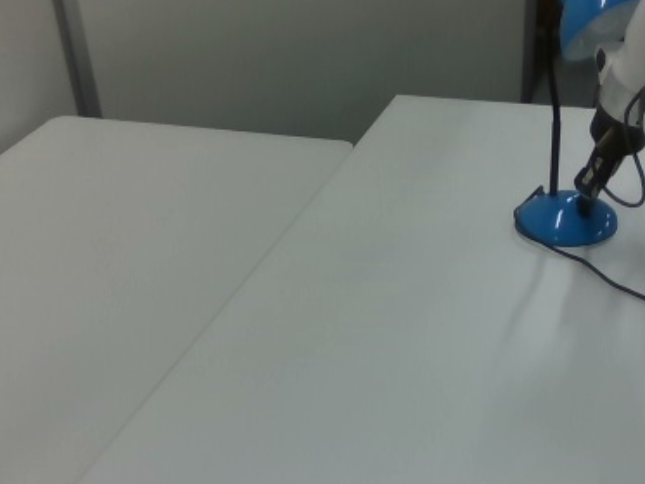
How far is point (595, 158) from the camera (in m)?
1.34
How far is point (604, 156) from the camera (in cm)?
132.9
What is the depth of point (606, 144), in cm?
131.5
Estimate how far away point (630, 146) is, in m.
1.31
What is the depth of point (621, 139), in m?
1.30
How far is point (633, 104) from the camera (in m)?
1.25
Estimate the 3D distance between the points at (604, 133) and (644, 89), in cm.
9.3
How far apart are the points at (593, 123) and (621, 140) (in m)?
0.04
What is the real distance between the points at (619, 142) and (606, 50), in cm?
11.3
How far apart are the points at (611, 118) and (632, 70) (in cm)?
8.2
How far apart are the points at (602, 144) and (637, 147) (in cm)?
4.2
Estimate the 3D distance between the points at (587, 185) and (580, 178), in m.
0.01
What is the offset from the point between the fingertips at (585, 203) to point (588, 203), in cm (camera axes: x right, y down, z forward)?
0.0, 0.3, -1.8
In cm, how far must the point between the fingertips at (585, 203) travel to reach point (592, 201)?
1.9
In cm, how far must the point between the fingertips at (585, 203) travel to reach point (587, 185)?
10.5
